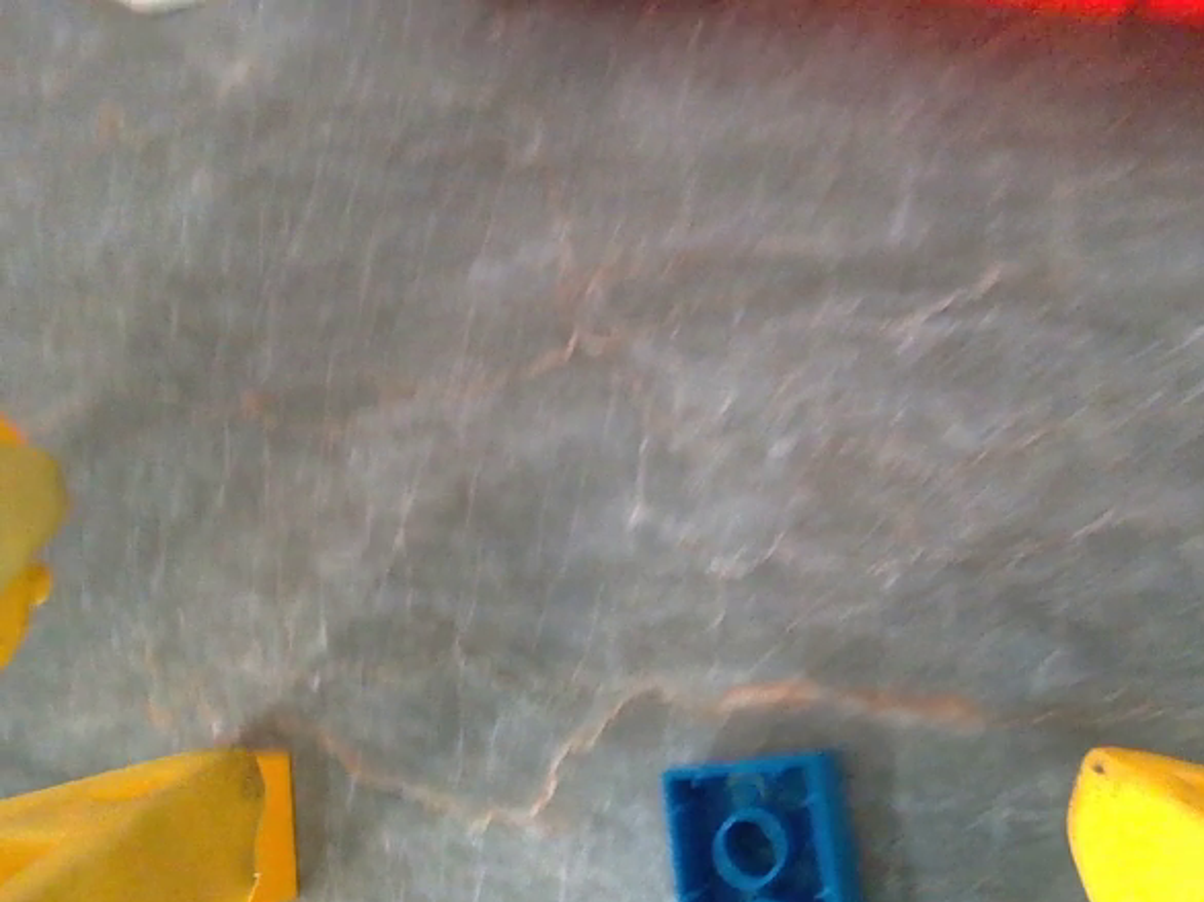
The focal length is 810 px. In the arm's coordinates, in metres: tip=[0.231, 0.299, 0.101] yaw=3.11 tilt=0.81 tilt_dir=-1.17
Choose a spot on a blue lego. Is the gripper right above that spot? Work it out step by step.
Blue lego: at (761, 894)
Going straight down, the gripper lands at: (809, 757)
Error right in the image ≈ -0.012 m
Error up in the image ≈ -0.026 m
Image right, in the arm's axes = (cos(yaw), sin(yaw)) = (cos(3.11), sin(3.11)) = (-1.000, 0.032)
Image up, in the arm's axes = (-sin(yaw), cos(yaw)) = (-0.032, -1.000)
Move = error right × image right + error up × image up = -0.012 × (-1.000, 0.032) + (-0.026) × (-0.032, -1.000) = (0.013, 0.026) m
New position = tip + move = (0.231, 0.299) + (0.013, 0.026) = (0.244, 0.325) m
Length of the move = √(0.013² + 0.026²) = 0.029 m
Lined up (within 0.02 m)? 0.029 ≥ 0.02, so no
